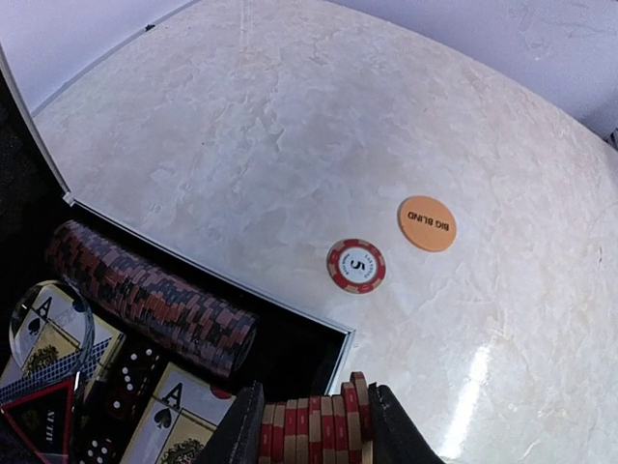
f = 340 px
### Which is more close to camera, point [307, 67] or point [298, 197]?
point [298, 197]

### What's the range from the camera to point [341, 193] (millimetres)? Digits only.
260

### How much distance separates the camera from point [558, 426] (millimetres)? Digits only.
181

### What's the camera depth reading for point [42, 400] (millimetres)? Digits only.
129

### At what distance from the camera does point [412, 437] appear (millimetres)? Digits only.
63

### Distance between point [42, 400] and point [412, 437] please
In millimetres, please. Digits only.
186

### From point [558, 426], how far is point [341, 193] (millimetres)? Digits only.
254

